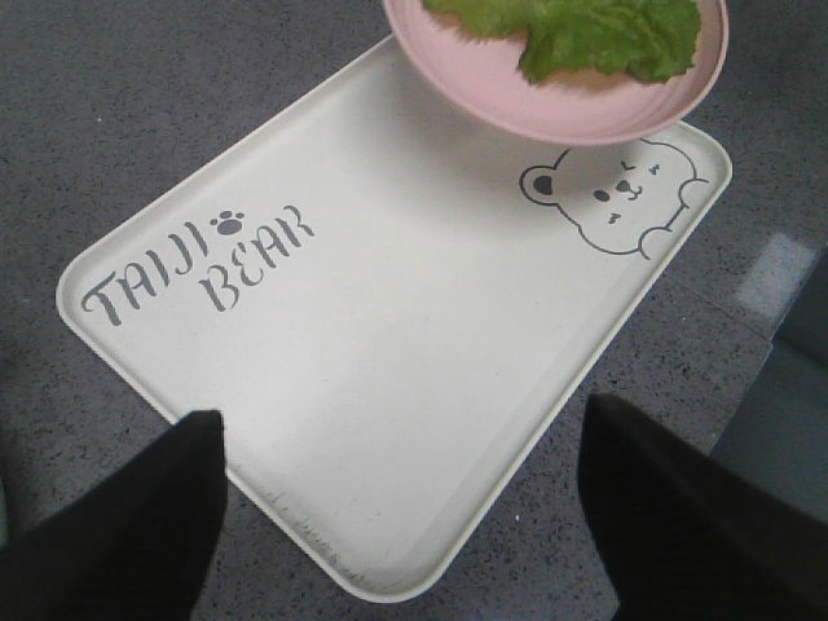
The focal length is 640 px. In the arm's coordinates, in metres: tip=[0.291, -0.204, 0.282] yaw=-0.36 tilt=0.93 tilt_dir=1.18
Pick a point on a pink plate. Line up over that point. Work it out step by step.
Pink plate: pixel (578, 106)
Where the gripper would land: (368, 584)
Offset right in the picture ≈ 0.111 m
Offset up in the picture ≈ 0.244 m
Picture right, in the arm's axes = (cos(yaw), sin(yaw)) = (cos(-0.36), sin(-0.36)) = (0.936, -0.352)
Picture up, in the arm's axes = (-sin(yaw), cos(yaw)) = (0.352, 0.936)
Move = offset right × picture right + offset up × picture up = 0.111 × (0.936, -0.352) + 0.244 × (0.352, 0.936) = (0.190, 0.189) m
New position = tip + move = (0.291, -0.204) + (0.190, 0.189) = (0.481, -0.015) m
Distance to move = √(0.190² + 0.189²) = 0.268 m
Lined up before the move (within 0.02 m)? 0.268 ≥ 0.02, so no
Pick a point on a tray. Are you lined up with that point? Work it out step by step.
Tray: pixel (390, 281)
Where the gripper would land: (368, 584)
Offset right in the picture ≈ 0.008 m
Offset up in the picture ≈ 0.167 m
Picture right, in the arm's axes = (cos(yaw), sin(yaw)) = (cos(-0.36), sin(-0.36)) = (0.936, -0.352)
Picture up, in the arm's axes = (-sin(yaw), cos(yaw)) = (0.352, 0.936)
Move = offset right × picture right + offset up × picture up = 0.008 × (0.936, -0.352) + 0.167 × (0.352, 0.936) = (0.066, 0.153) m
New position = tip + move = (0.291, -0.204) + (0.066, 0.153) = (0.357, -0.051) m
Distance to move = √(0.066² + 0.153²) = 0.167 m
Lined up (within 0.02 m)? 0.167 ≥ 0.02, so no
